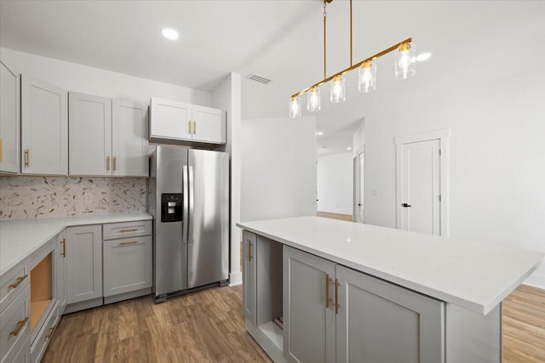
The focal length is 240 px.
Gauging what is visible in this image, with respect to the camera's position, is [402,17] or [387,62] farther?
[387,62]

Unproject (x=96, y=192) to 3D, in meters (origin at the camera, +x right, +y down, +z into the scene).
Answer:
(-2.15, 0.14, 2.90)

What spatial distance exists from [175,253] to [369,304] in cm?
222

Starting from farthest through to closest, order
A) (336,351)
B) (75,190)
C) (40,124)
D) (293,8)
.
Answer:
(75,190) > (40,124) > (293,8) > (336,351)

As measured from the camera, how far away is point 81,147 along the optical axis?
2564mm

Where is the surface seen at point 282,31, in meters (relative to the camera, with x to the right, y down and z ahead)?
(0.09, -1.41, 2.23)

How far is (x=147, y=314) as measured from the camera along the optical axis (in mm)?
2322

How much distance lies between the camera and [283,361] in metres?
1.59

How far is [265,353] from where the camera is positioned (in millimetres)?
1786

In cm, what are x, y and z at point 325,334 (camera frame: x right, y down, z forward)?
(28, 81, 125)

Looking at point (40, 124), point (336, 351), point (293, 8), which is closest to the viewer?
point (336, 351)

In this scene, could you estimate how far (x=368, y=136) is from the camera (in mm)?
4914

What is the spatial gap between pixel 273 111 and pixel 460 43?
10.0 ft

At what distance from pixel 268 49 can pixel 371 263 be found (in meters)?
2.37

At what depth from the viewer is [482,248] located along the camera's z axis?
1.28 meters

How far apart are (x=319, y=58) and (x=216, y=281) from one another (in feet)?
9.68

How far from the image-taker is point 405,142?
4219 mm

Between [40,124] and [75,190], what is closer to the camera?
[40,124]

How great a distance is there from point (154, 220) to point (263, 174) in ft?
6.80

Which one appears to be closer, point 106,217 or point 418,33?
point 418,33

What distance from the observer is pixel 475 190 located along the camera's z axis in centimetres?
343

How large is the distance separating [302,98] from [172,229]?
2944mm

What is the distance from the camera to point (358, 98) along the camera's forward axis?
400cm
